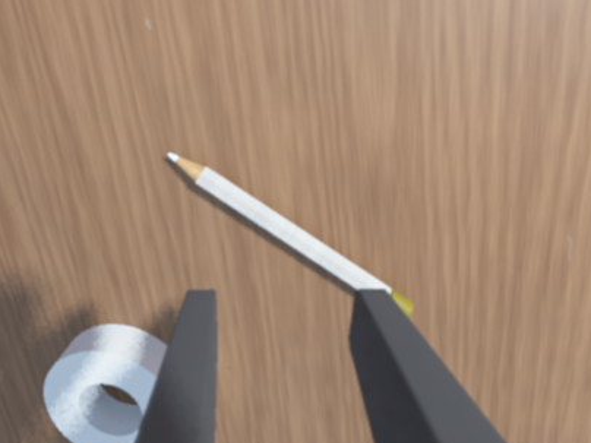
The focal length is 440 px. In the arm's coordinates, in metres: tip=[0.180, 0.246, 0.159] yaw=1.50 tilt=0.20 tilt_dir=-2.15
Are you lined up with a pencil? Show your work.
Pencil: at (284, 230)
Spot straight below the gripper: (300, 179)
Offset right in the image ~ -0.005 m
Offset up in the image ~ -0.018 m
Image right, in the arm's axes = (cos(yaw), sin(yaw)) = (cos(1.50), sin(1.50)) = (0.071, 0.997)
Image up, in the arm's axes = (-sin(yaw), cos(yaw)) = (-0.997, 0.071)
Move = offset right * image right + offset up * image up = -0.005 * (0.071, 0.997) + (-0.018) * (-0.997, 0.071) = (0.018, -0.006) m
Target = tip + move = (0.180, 0.246) + (0.018, -0.006) = (0.198, 0.240) m
Length of the move = sqrt(0.018**2 + (-0.006)**2) = 0.019 m
Lined up (within 0.02 m)? 0.019 < 0.02, so yes
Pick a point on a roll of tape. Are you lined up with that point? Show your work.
Roll of tape: at (95, 407)
Spot straight below the gripper: (300, 179)
Offset right in the image ~ -0.097 m
Offset up in the image ~ -0.122 m
Image right, in the arm's axes = (cos(yaw), sin(yaw)) = (cos(1.50), sin(1.50)) = (0.071, 0.997)
Image up, in the arm's axes = (-sin(yaw), cos(yaw)) = (-0.997, 0.071)
Move = offset right * image right + offset up * image up = -0.097 * (0.071, 0.997) + (-0.122) * (-0.997, 0.071) = (0.115, -0.105) m
Target = tip + move = (0.180, 0.246) + (0.115, -0.105) = (0.295, 0.141) m
Length of the move = sqrt(0.115**2 + (-0.105)**2) = 0.156 m
Lined up (within 0.02 m)? 0.156 >= 0.02, so no
